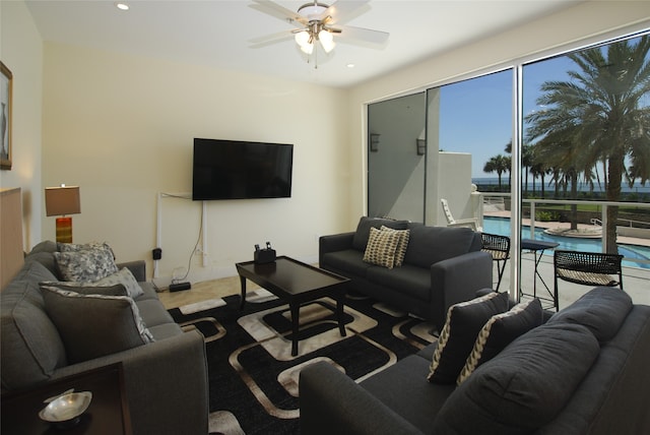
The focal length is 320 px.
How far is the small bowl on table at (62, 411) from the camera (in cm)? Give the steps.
Endpoints: (39, 418), (93, 395)
Actual size ~ 18.3 cm
Size in pixels = sqrt((93 - 39)**2 + (418 - 395)**2) = 59 px
Depth = focal length * actual size / size in pixels = 320 * 18.3 / 59 = 99.3 cm
